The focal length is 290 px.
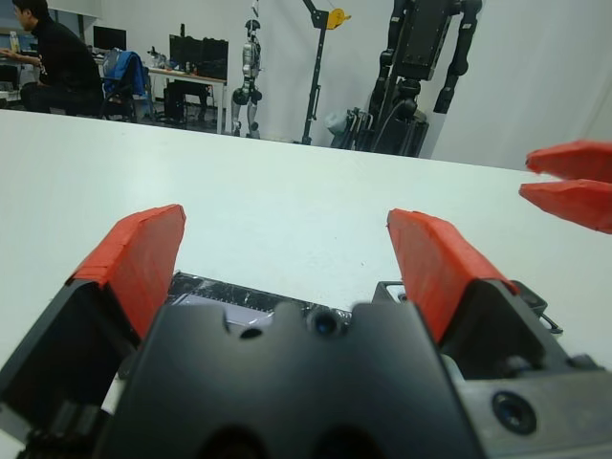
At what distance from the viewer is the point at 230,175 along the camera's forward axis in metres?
0.40

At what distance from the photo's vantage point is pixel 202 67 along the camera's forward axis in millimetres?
2663

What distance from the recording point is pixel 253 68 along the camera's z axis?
2.13 meters

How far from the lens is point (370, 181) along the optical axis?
0.47 metres

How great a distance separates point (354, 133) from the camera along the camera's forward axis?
2.42 metres

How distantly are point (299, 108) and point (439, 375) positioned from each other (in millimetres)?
2837

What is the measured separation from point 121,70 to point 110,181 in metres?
2.06

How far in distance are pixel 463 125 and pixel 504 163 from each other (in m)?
0.59

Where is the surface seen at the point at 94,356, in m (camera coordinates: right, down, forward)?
(-0.050, 0.030, 0.074)

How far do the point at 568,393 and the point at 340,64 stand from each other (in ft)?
9.56

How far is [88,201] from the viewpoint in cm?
27.2

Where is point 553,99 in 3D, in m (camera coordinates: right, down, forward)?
(2.374, -1.273, 2.513)

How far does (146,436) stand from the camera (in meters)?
0.04

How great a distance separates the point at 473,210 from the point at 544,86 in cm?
316.0

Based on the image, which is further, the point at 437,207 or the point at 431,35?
the point at 431,35

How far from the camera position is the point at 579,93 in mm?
2475

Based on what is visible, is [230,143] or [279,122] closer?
[230,143]

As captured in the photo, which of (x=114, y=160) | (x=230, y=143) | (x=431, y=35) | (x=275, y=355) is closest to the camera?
(x=275, y=355)

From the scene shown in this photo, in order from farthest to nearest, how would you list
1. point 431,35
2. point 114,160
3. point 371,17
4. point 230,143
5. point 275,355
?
point 371,17 > point 431,35 > point 230,143 > point 114,160 > point 275,355

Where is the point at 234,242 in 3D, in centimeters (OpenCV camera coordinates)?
(-4.6, 0.1, 24.6)

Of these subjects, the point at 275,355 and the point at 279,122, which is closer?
the point at 275,355

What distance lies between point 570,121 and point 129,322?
381.3 cm

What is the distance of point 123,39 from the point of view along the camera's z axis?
2.86 metres
